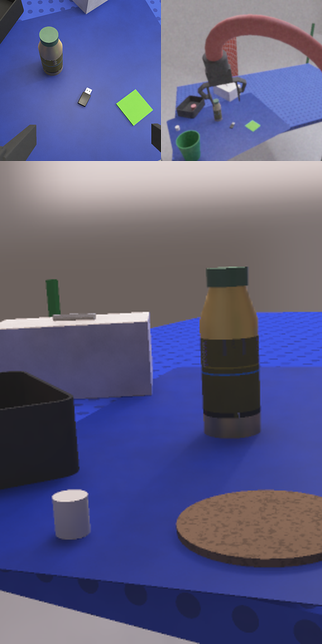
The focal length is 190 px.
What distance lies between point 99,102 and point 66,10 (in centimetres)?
24.1

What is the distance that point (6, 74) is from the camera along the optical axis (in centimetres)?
40.1

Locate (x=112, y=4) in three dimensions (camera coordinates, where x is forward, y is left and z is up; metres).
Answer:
(0.489, -0.081, 0.193)

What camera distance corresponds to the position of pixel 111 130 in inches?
14.88

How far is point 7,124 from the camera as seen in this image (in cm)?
36.5

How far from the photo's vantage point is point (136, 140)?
1.230 ft

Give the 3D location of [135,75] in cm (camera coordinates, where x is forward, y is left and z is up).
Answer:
(42.5, -12.2, 1.1)

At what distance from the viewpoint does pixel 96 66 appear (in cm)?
42.4

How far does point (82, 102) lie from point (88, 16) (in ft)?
0.715

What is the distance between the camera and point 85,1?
0.438m

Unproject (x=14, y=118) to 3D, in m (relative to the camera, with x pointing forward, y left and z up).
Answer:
(0.370, 0.128, -0.074)

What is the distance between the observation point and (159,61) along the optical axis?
44.2 cm

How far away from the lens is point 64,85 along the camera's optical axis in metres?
0.402

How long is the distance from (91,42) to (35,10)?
0.159 metres

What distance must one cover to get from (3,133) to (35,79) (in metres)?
0.121

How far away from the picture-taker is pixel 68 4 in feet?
1.570

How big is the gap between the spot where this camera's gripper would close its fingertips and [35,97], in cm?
25.0

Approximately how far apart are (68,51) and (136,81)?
16.2 centimetres

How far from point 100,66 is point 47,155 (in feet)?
0.692
